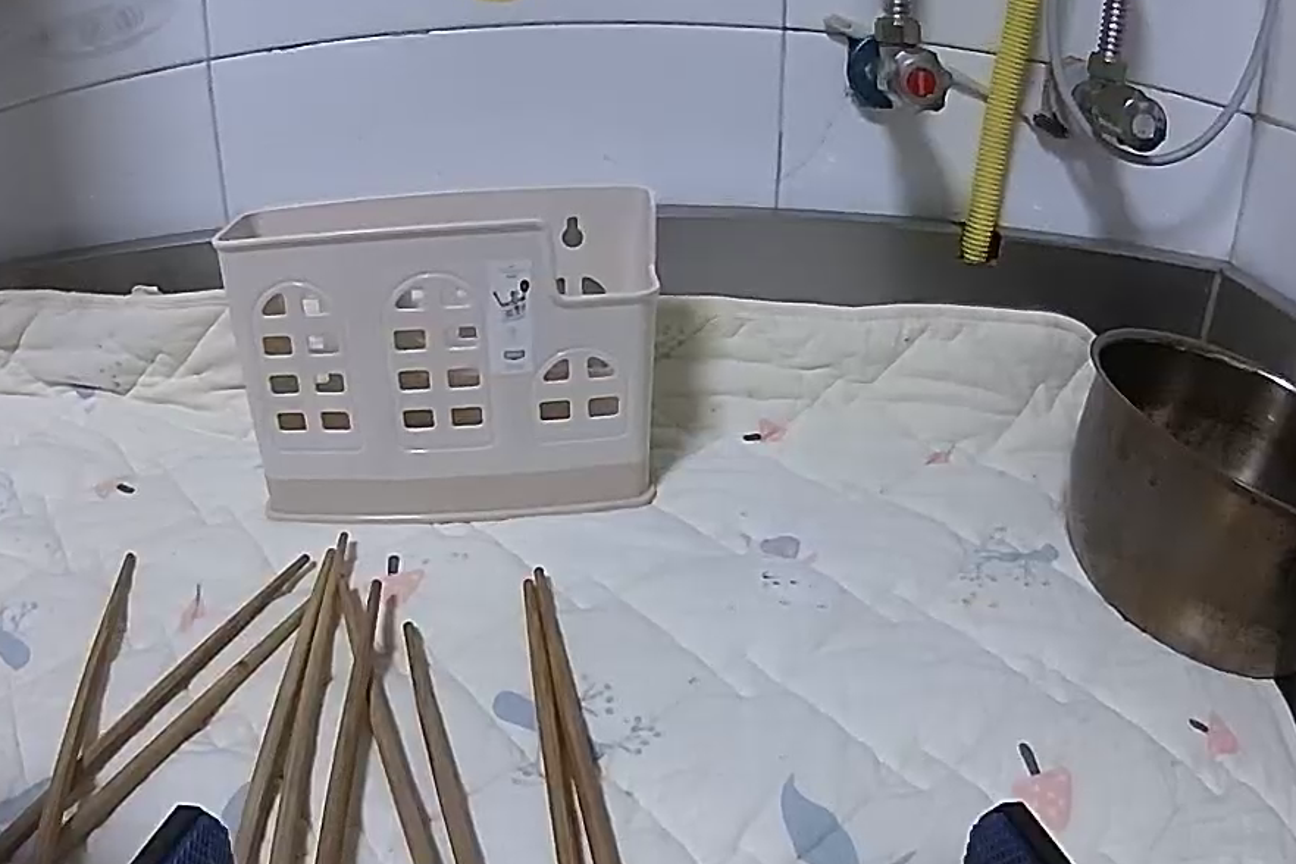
Prompt: After turning this image 90 degrees to the right, is the metal pot at pixel (x=1242, y=525) in the bottom or top half?
Response: bottom

Prompt: If the metal pot at pixel (x=1242, y=525) were pushed sideways toward the image's nearest edge, would it go right or left?
Response: right

